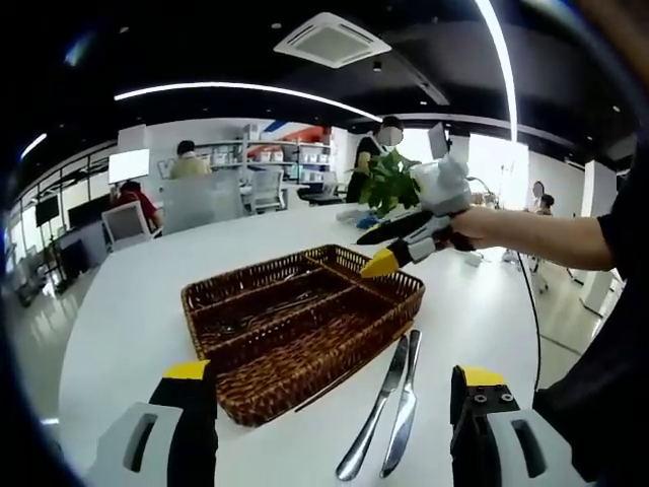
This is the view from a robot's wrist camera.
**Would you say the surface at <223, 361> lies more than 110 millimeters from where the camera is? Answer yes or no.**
yes

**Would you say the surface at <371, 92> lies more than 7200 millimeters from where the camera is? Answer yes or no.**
no

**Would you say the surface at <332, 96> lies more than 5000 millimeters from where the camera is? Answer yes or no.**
no

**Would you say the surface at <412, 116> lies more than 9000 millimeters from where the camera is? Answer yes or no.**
no

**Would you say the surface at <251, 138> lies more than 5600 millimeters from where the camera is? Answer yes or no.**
no

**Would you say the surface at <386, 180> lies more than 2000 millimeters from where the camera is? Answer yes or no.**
no

